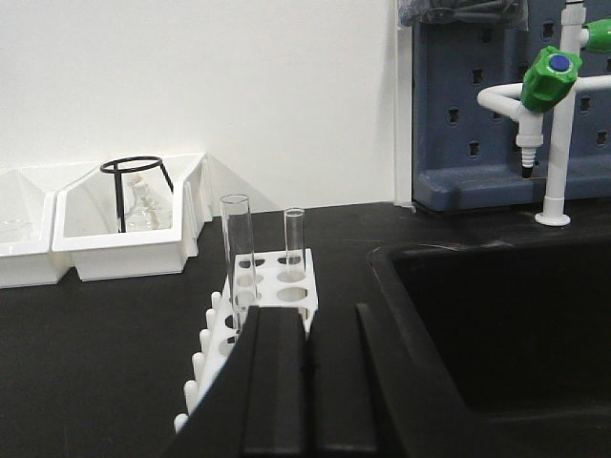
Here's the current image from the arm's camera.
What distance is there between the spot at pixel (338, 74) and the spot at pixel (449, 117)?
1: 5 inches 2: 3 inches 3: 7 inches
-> 3
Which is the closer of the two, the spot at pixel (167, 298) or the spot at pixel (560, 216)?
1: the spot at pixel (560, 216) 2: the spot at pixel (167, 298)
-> 2
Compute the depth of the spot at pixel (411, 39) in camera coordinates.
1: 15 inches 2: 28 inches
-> 2
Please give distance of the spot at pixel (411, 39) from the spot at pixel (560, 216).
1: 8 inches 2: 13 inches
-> 2
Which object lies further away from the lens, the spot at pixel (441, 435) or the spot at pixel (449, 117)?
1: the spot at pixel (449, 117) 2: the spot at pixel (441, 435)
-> 1
